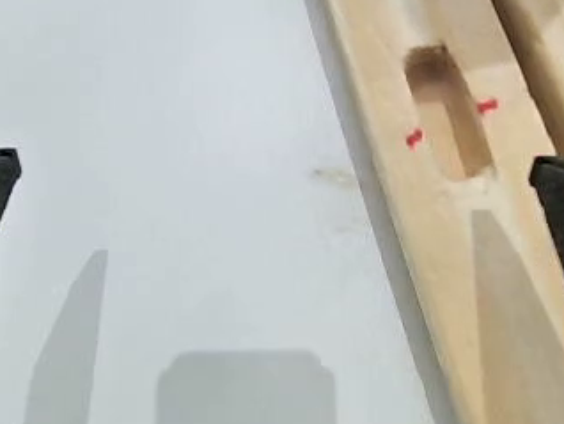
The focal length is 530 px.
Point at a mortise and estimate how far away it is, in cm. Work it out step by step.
Location: (446, 110)
Opposite edges: (425, 48), (464, 177)
Apparent size = sqrt((464 - 425)^2 + (177 - 48)^2) = 135 px
Actual size: about 3.4 cm
Depth = focal length * actual size / apparent size = 530 * 3.4 / 135 = 13.3 cm
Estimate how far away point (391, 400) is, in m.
0.132
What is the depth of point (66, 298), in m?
0.156
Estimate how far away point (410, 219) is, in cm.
12.5
